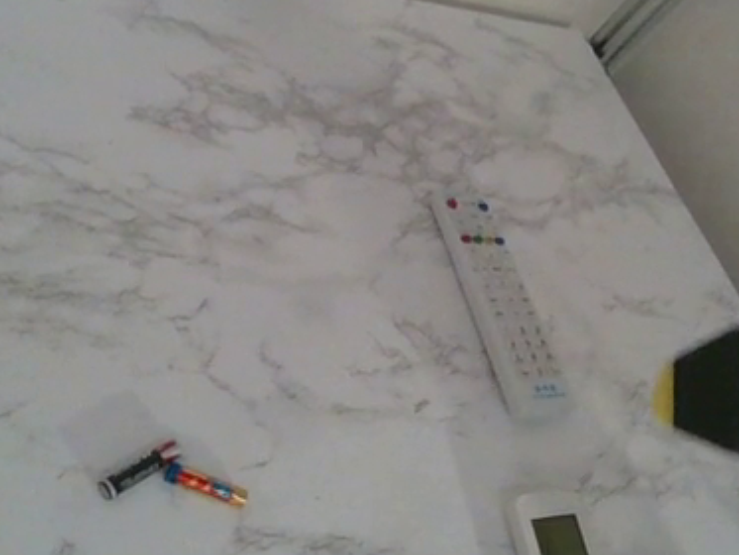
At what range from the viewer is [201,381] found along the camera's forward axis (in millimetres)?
423

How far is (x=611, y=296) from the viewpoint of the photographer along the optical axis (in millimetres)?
645

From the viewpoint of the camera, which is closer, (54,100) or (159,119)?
(54,100)

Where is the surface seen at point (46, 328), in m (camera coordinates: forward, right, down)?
(0.397, -0.165, 0.026)

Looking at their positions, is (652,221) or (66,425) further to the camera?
(652,221)

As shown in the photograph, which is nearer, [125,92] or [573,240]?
[125,92]

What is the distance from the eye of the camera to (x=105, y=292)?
42.3 cm

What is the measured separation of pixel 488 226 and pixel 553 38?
14.09 inches

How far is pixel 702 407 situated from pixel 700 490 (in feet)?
0.820

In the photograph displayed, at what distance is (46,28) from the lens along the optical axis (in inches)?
19.66

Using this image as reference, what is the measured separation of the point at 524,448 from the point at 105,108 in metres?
0.348

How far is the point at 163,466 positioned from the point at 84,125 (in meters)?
0.220

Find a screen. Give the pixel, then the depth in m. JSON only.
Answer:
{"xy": [559, 540], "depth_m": 0.465}

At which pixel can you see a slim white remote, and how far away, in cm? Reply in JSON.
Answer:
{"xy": [504, 308], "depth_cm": 54.0}

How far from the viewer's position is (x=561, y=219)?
668mm

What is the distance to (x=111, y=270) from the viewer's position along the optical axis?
0.432 m

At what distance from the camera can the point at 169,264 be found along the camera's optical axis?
17.78 inches

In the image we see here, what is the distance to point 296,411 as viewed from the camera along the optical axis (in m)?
0.443

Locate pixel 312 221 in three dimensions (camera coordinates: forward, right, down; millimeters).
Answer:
(524, -39, -38)
